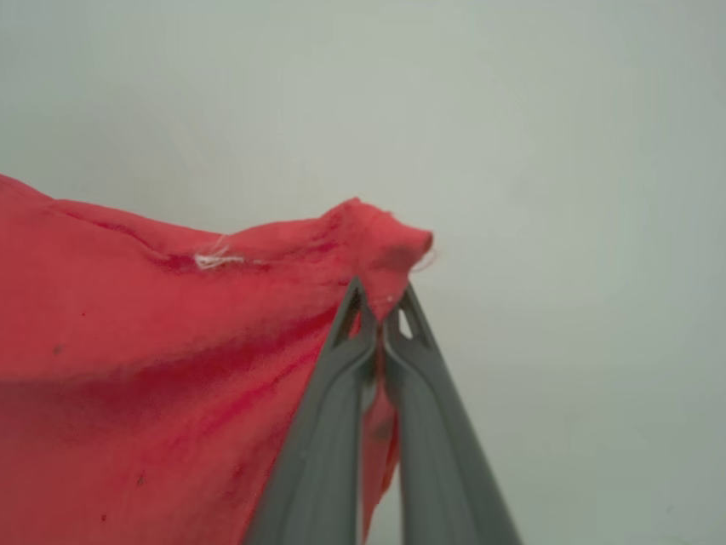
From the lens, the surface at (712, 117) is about 0.36 metres away.
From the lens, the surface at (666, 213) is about 0.32 metres away.
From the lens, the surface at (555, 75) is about 0.40 metres away.
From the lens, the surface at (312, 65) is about 0.49 metres away.
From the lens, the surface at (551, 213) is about 0.35 metres away.
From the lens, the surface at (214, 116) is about 0.53 metres away.
